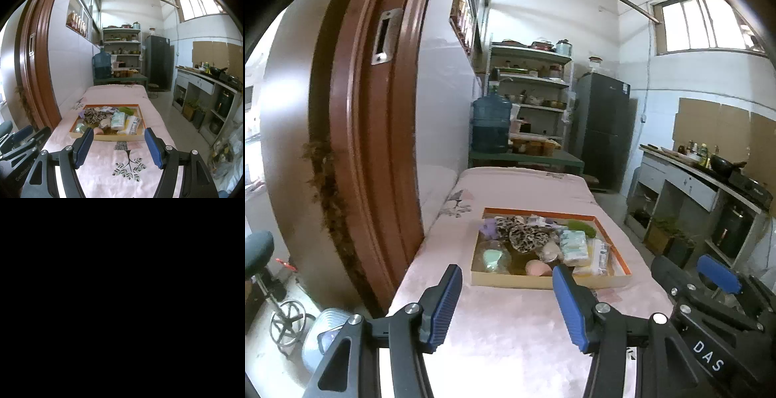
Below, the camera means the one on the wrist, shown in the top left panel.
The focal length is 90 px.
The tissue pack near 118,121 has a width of 2 inches.
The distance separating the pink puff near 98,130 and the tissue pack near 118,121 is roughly 3 inches.
